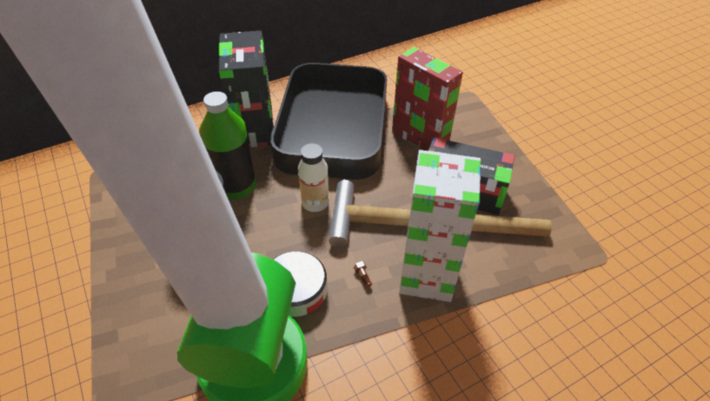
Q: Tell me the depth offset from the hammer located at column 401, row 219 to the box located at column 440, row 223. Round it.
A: -0.18 meters
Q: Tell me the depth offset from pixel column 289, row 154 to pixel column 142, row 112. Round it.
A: -0.50 meters
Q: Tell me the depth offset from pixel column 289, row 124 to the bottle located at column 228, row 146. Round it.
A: -0.20 meters
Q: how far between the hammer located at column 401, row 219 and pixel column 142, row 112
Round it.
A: 0.49 meters
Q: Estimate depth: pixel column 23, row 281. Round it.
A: 0.71 meters
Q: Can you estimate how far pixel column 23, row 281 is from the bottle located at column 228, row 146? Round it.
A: 0.33 meters
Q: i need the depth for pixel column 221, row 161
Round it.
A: 0.75 meters
